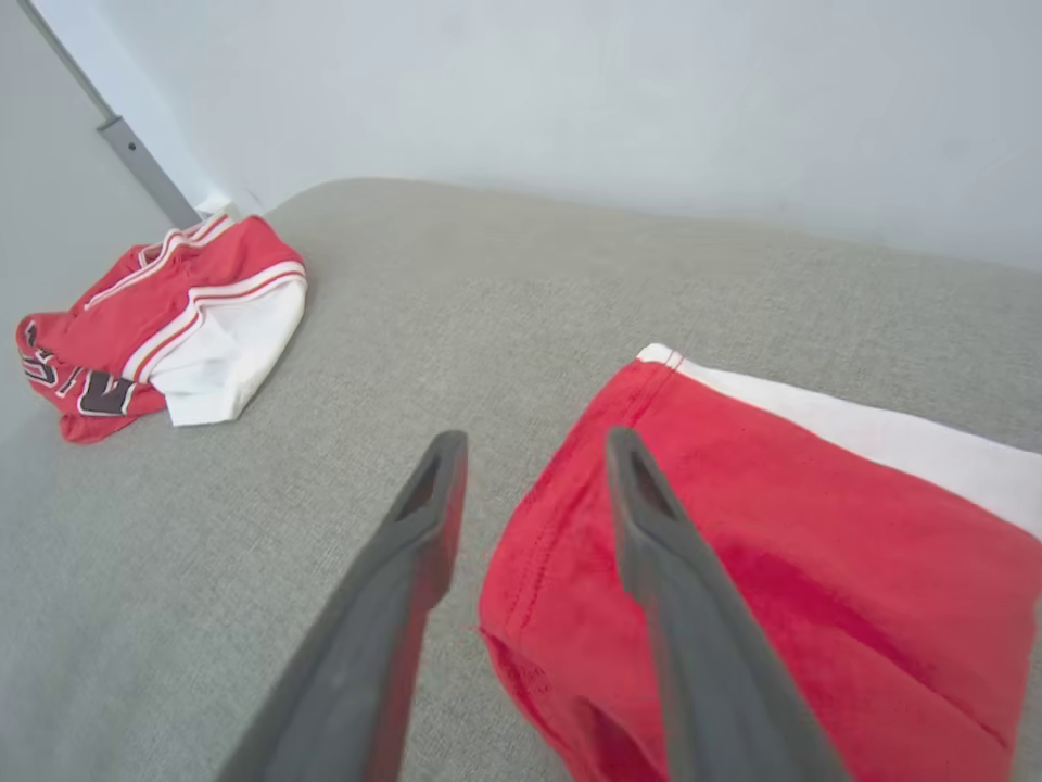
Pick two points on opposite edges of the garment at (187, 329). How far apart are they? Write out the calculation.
Actual size ≈ 19.8 cm
Endpoints: (62, 411), (298, 258)
Apparent size = √((298 − 62)² + (411 − 258)²) = 281 px
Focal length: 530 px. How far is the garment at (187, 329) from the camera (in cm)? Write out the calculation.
Distance from the camera = focal length × actual size / apparent size = 530 × 19.8 / 281 = 37.3 cm
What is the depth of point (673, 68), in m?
0.441
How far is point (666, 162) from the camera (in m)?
0.508
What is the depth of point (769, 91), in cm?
41.7
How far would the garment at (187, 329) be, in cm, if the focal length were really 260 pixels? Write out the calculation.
Distance from the camera = focal length × actual size / apparent size = 260 × 19.8 / 281 = 18.3 cm
